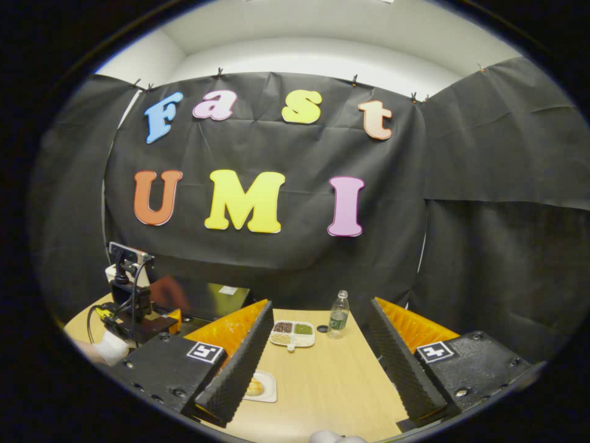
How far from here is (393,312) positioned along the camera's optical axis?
11.0 centimetres

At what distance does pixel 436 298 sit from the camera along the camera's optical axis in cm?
68.0

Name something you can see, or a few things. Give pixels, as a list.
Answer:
- small white plate (266,387)

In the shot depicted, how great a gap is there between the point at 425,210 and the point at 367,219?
13.39 inches

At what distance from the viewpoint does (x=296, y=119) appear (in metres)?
0.884

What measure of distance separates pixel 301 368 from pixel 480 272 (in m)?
0.765

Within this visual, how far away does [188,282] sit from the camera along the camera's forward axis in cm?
63.3

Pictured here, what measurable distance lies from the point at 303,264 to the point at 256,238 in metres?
0.247

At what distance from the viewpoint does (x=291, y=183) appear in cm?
88.5

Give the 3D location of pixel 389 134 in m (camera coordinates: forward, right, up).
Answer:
(0.891, 0.502, 0.553)

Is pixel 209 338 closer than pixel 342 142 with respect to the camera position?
Yes

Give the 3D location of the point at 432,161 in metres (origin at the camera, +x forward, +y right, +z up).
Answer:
(0.809, 0.721, 0.374)

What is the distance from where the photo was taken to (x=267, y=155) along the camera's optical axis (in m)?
0.882

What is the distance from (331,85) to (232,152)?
2.428 ft

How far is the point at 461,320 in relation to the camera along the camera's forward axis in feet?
1.607

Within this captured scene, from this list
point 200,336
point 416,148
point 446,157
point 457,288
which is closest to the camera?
point 200,336

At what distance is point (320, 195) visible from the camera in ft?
2.879

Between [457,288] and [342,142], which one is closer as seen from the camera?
[457,288]
